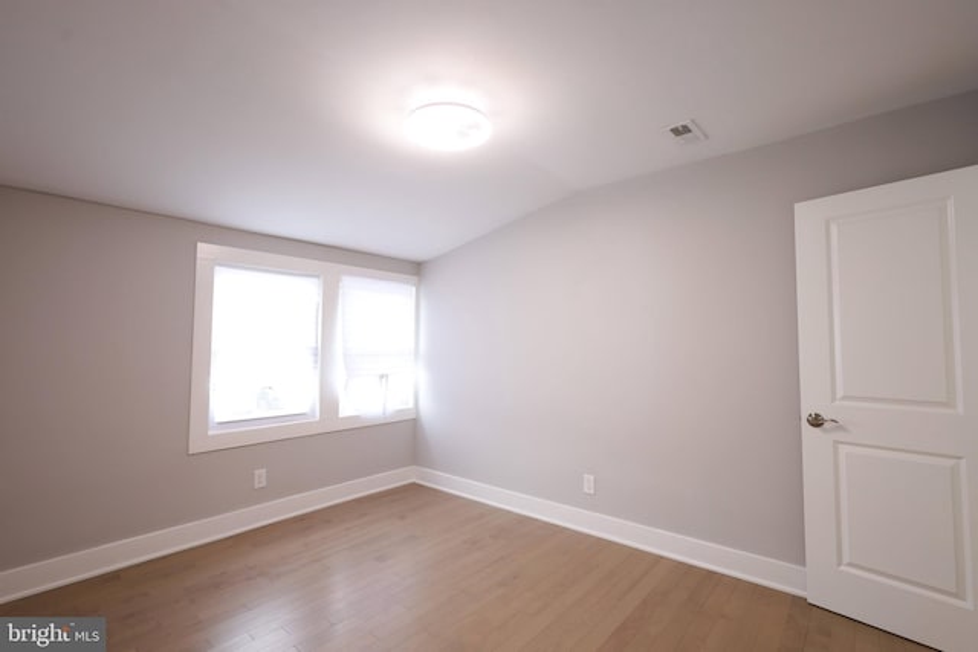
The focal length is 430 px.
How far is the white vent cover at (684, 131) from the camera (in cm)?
246.7
